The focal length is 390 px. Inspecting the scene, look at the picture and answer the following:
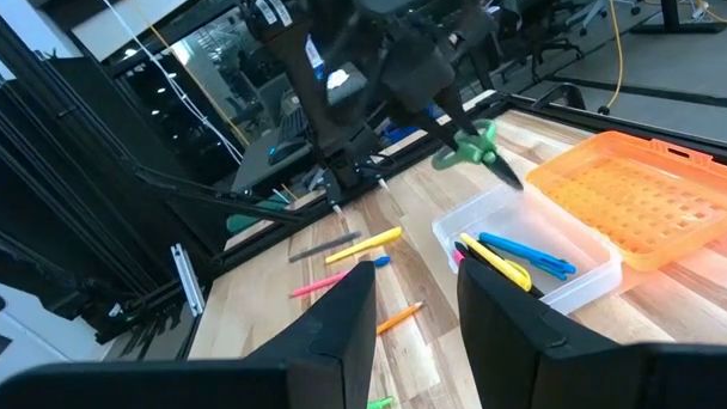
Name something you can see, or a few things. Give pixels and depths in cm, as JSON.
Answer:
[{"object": "scissors", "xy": [472, 150], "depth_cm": 38.0}]

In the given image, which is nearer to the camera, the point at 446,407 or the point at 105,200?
the point at 446,407

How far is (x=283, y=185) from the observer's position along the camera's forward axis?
1108 mm

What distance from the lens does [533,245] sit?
1.412 feet

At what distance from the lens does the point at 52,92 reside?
646 millimetres

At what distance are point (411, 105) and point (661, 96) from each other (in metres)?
2.519

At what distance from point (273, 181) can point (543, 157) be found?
29.63 inches

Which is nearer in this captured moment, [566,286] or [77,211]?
[566,286]

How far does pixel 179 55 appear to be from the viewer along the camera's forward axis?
10.694ft

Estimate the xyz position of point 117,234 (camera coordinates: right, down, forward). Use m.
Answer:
(-1.650, 0.205, 2.644)

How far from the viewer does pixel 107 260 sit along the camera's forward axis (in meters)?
2.649

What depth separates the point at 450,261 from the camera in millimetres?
476

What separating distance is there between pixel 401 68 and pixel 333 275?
0.370 metres

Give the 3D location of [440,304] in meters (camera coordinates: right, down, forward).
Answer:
(0.088, 0.113, 0.435)

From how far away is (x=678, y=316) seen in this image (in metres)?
0.291

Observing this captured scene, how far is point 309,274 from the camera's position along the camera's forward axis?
0.642 m

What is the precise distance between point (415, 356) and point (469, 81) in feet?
10.916

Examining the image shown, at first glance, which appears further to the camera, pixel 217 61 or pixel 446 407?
pixel 217 61
